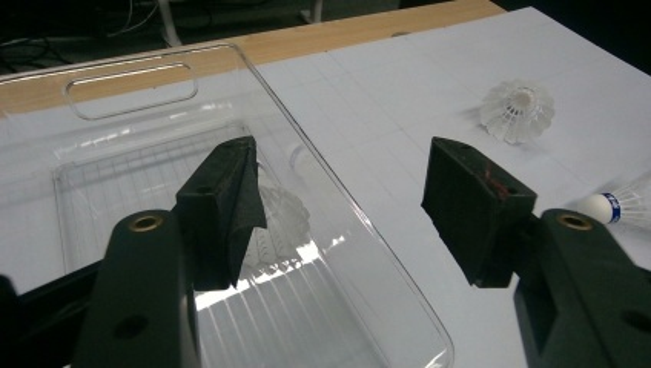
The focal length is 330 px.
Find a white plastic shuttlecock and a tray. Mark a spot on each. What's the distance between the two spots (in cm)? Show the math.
White plastic shuttlecock: pixel (516, 112), depth ≈ 32.9 cm
Tray: pixel (326, 307), depth ≈ 21.3 cm
Offset across the image ≈ 24.1 cm
Depth offset = 32.9 - 21.3 = 11.6 cm
Total distance = √(offset across the image² + depth offset²) = √(24.1² + 11.6²) = 26.7 cm
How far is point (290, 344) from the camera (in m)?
0.20
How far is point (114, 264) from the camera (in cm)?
6.3
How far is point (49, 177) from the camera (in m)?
0.25
